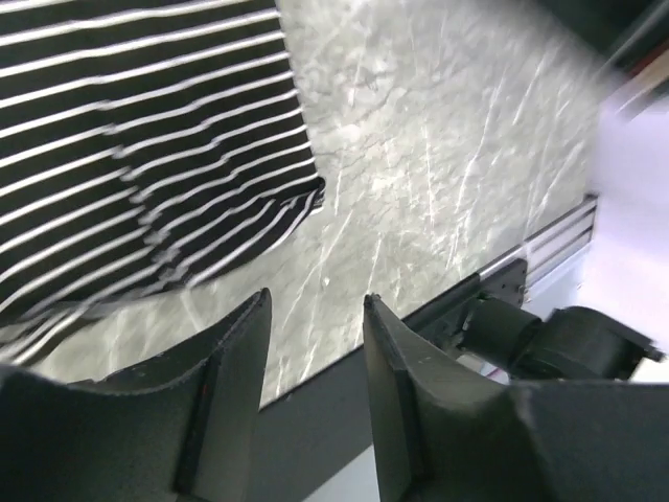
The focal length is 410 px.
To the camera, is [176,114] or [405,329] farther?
[176,114]

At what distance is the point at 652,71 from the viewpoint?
0.463 feet

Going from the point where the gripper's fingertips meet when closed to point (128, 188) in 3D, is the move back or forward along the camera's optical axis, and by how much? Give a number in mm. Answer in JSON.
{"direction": "forward", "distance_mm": 44}

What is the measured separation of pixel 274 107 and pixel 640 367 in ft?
1.08

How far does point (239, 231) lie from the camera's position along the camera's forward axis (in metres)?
0.23

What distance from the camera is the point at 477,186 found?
0.38 meters

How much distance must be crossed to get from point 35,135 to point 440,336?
0.35 meters

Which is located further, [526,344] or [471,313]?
[471,313]

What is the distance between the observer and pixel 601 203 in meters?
0.56

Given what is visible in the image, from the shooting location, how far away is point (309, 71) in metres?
0.23

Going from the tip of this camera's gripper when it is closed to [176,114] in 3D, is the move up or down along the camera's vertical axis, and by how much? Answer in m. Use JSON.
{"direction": "up", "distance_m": 0.085}

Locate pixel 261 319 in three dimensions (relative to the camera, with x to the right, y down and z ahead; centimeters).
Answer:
(-2.3, 2.1, 13.1)

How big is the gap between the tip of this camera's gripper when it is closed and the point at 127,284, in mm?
115

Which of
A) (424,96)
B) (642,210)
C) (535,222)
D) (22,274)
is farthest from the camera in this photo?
(642,210)

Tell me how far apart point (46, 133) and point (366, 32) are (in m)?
0.18

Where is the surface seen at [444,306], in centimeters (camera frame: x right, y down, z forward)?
(10.9, 5.2, 39.8)

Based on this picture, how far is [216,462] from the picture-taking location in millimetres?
84

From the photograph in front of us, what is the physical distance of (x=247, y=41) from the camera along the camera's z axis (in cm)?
20.7

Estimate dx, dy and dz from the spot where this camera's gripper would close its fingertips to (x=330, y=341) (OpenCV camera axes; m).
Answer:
(0.004, 0.050, 0.167)

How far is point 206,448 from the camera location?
7.7cm

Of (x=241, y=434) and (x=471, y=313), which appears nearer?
(x=241, y=434)

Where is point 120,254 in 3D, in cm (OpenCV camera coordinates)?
(-10.5, 0.0, 20.1)

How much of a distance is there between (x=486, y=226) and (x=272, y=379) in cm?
25.5

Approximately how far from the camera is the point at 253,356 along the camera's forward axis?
11.9 centimetres

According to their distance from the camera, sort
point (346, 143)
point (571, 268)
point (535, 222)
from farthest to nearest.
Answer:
point (571, 268)
point (535, 222)
point (346, 143)

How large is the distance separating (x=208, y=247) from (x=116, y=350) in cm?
7.3

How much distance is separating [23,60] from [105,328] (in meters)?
0.12
